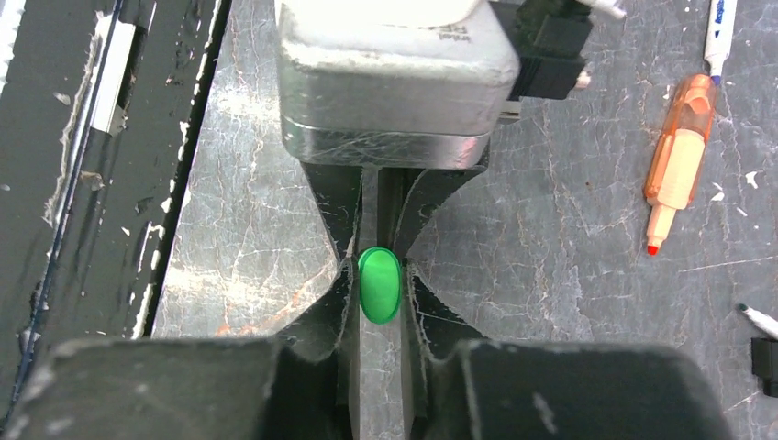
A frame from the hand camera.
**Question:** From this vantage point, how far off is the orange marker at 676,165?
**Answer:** Maybe 23.9 cm.

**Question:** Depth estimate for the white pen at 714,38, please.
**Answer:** Its depth is about 25.0 cm.

